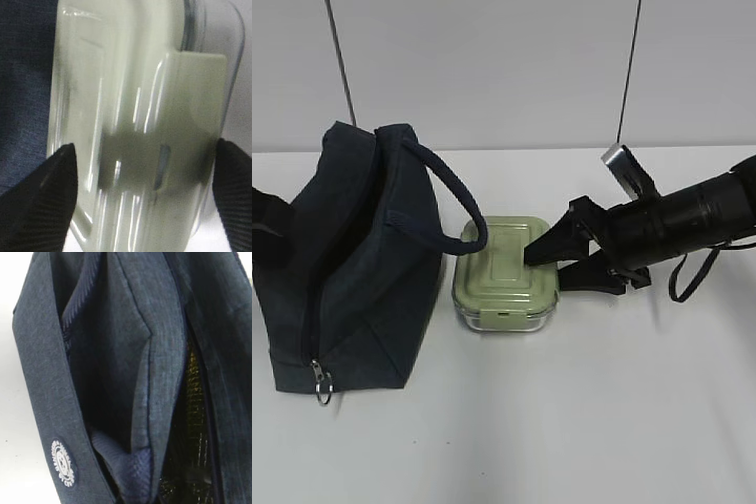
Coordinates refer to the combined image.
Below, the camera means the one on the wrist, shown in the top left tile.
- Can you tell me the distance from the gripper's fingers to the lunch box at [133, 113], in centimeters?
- 2.4 centimeters
